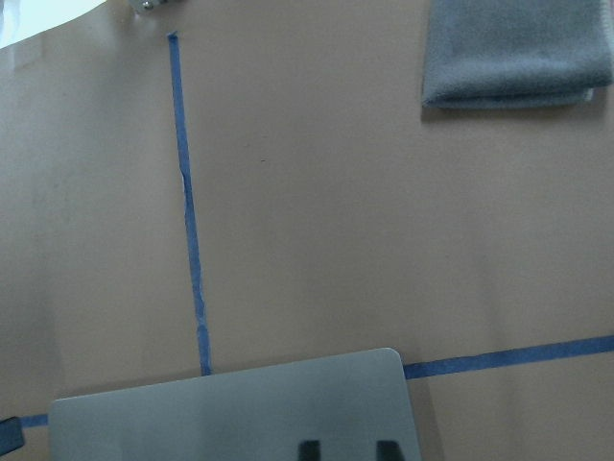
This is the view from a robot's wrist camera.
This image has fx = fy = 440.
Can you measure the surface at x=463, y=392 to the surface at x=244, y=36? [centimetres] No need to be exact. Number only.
35

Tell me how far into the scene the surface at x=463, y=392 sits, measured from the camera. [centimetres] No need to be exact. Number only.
31

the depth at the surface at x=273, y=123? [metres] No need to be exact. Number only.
0.39

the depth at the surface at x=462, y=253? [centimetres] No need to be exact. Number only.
32

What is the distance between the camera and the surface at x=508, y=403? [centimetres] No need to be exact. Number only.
30

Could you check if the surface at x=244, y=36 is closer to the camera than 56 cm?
Yes

